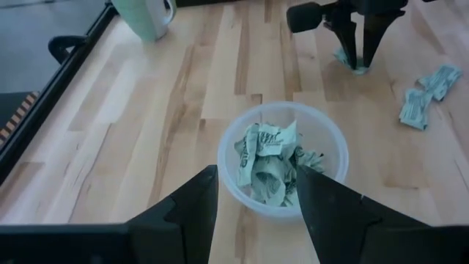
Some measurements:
<question>How much lateral travel brings the tool tip in line with the cup at pixel (147, 17)? Answer in a sentence.</question>
<answer>With respect to the gripper tips, the lateral displacement of the cup at pixel (147, 17) is 0.173 m to the left.</answer>
<question>Forward gap along the approach axis between gripper tips and the cup at pixel (147, 17)? Answer in a sentence.</question>
<answer>The forward distance from the fingertips along the gripper's pointing direction to the cup at pixel (147, 17) is 0.378 m.</answer>
<question>up or down in the picture so the gripper points at the cup at pixel (147, 17)
Answer in a sentence.</question>
<answer>In this camera frame, the fingers aim at the cup at pixel (147, 17) once they move up.</answer>
